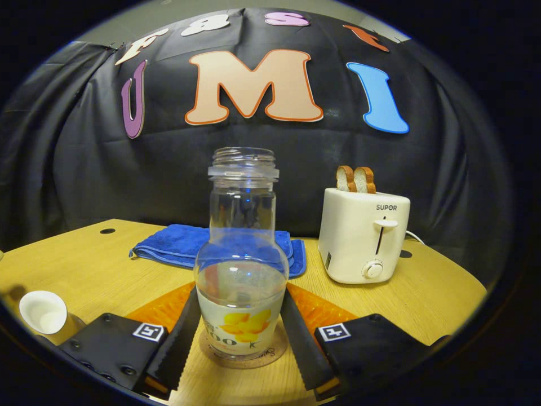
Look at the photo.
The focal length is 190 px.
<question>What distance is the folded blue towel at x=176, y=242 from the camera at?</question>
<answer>Close to 35.3 cm.</answer>
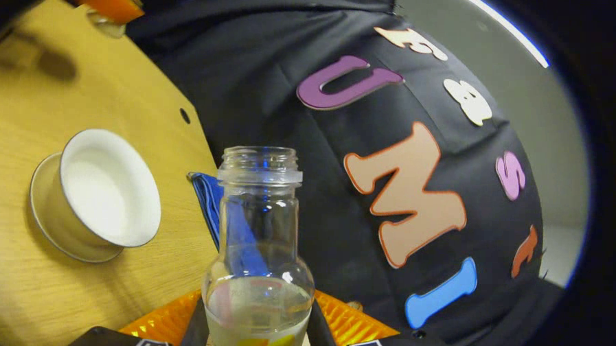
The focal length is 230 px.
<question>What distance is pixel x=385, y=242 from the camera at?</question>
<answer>Close to 55.6 cm.</answer>
